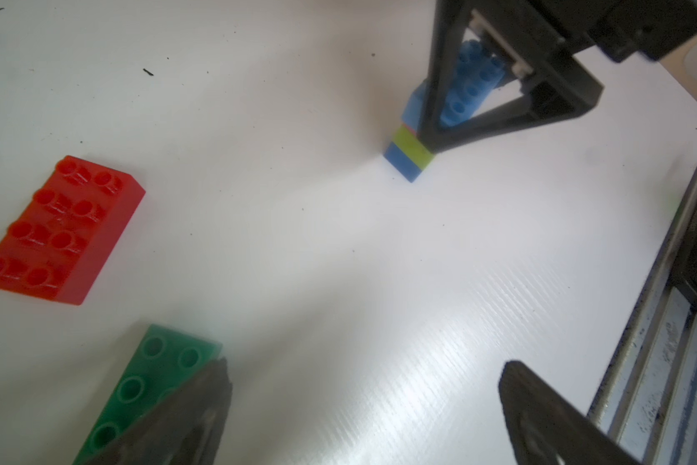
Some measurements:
(1) Vertical offset of the green brick located at (148,383) w.r.t. gripper axis, gripper frame.
(1) down by 27 millimeters (2) up by 27 millimeters
Solution: (1) down by 27 millimeters
(2) What's the sideways correction so the jaws line up with the green brick located at (148,383)?
(1) left by 94 millimeters (2) right by 94 millimeters
Solution: (1) left by 94 millimeters
(3) How far in the gripper's pointing direction does the green brick located at (148,383) lie beyond the fingertips?
(1) 67 millimeters (2) 15 millimeters (3) 32 millimeters
Solution: (2) 15 millimeters
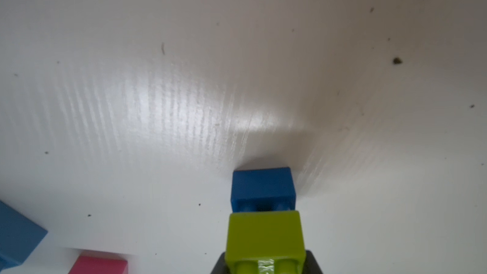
(4) Vertical offset of the short dark blue plastic brick located at (263,187) w.r.t. gripper axis, gripper frame.
(1) up by 25 millimeters (2) down by 25 millimeters
Solution: (1) up by 25 millimeters
(5) How far in the gripper's pointing direction does the short dark blue plastic brick located at (263,187) lie beyond the fingertips?
(1) 159 millimeters (2) 43 millimeters (3) 83 millimeters (4) 22 millimeters
Solution: (4) 22 millimeters
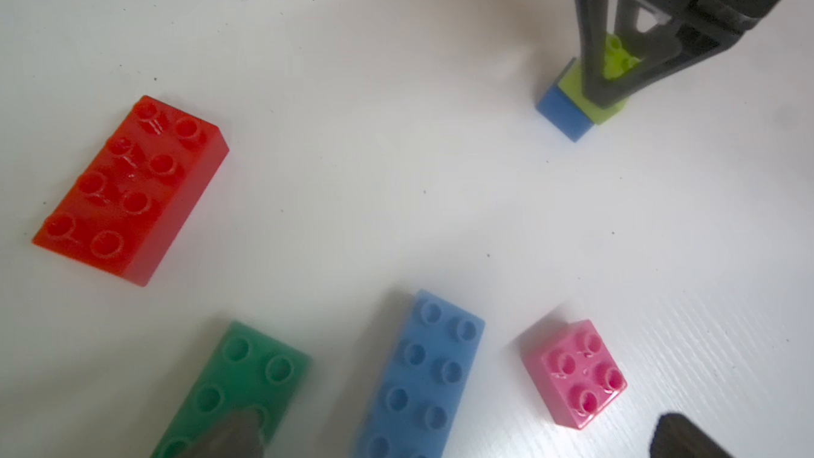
(6) How far in the gripper's pointing direction does the pink brick located at (576,373) lie beyond the fingertips?
(1) 62 millimeters (2) 96 millimeters
Solution: (1) 62 millimeters
